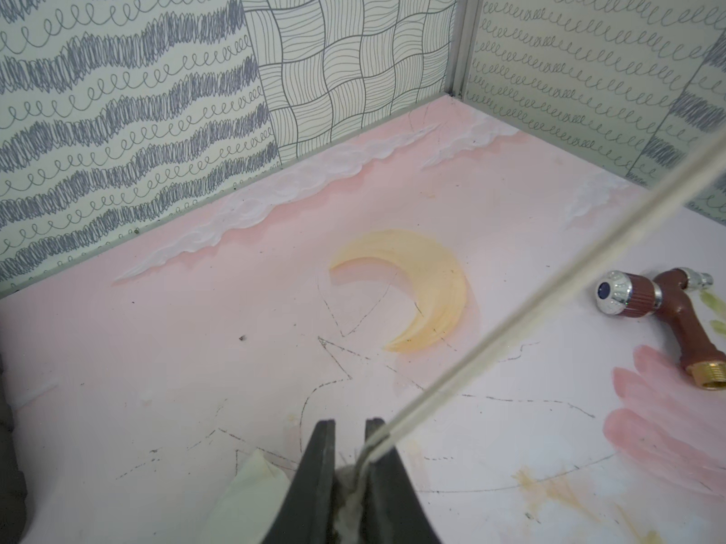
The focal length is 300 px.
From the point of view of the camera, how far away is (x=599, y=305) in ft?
0.998

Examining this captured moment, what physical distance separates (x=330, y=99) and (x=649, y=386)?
511 millimetres

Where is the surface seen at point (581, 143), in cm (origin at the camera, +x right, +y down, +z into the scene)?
(36.3, -20.1, 52.1)

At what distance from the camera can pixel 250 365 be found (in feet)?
0.944

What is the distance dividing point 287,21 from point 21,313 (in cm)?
45.7

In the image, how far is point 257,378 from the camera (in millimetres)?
280

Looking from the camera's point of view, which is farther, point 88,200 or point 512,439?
point 88,200

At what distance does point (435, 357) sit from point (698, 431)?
197mm

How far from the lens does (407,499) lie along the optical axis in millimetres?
66

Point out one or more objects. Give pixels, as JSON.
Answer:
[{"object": "thin cream cord", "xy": [532, 301]}]

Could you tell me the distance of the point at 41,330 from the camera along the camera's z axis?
12.46 inches

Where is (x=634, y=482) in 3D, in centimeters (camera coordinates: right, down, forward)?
(19.2, 14.0, 22.9)

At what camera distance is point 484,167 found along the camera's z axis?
1.482ft

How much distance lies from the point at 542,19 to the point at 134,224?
0.679 meters

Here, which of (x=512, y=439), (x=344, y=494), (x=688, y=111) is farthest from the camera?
(x=688, y=111)

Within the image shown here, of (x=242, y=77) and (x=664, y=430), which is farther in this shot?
(x=242, y=77)

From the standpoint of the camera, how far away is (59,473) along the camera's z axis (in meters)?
0.239

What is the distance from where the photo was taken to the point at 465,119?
53.5 cm
